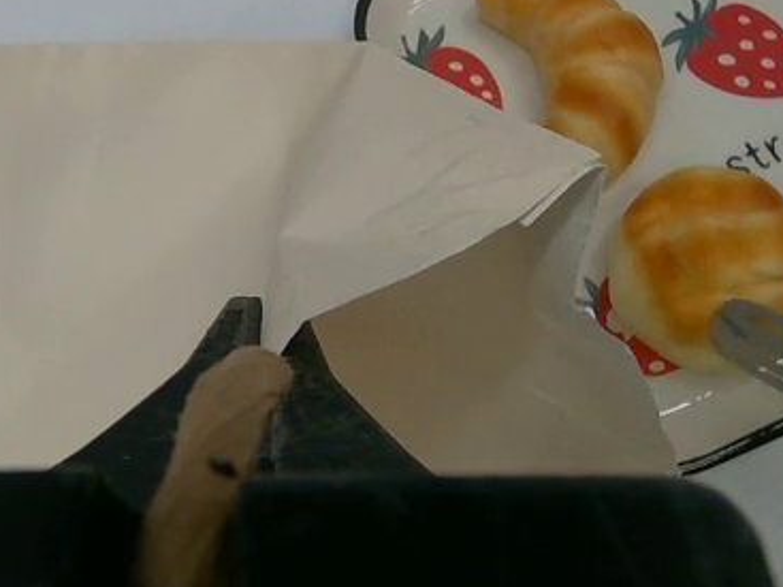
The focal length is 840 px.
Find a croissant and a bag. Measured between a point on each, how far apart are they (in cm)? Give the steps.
Croissant: at (577, 56), depth ≈ 35.1 cm
Bag: at (92, 205), depth ≈ 36.7 cm
Difference across the image ≈ 21.7 cm
Depth difference = 36.7 - 35.1 = 1.6 cm
Straight-line distance = √(difference across the image² + depth difference²) = √(21.7² + 1.6²) = 21.8 cm
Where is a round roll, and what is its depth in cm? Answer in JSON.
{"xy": [715, 255], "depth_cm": 30.5}
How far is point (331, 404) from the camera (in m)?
0.097
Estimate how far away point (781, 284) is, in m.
0.300
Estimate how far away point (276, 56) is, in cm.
40.2
